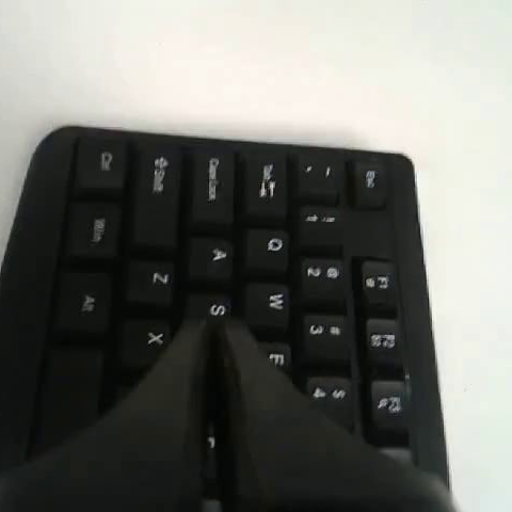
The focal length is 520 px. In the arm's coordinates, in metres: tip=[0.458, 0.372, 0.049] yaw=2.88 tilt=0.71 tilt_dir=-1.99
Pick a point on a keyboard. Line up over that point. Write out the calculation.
Keyboard: pixel (146, 232)
Spot straight below the gripper: (184, 395)
Gap right in the picture ~ -0.016 m
Gap up in the picture ~ 0.051 m
Picture right, in the arm's axes = (cos(yaw), sin(yaw)) = (cos(2.88), sin(2.88)) = (-0.966, 0.259)
Picture up, in the arm's axes = (-sin(yaw), cos(yaw)) = (-0.259, -0.966)
Move = gap right * picture right + gap up * picture up = -0.016 * (-0.966, 0.259) + 0.051 * (-0.259, -0.966) = (0.002, -0.053) m
Target = tip + move = (0.458, 0.372) + (0.002, -0.053) = (0.460, 0.319) m
Distance to move = sqrt(0.002**2 + (-0.053)**2) = 0.053 m
Lined up already (within 0.02 m)? 0.053 >= 0.02, so no
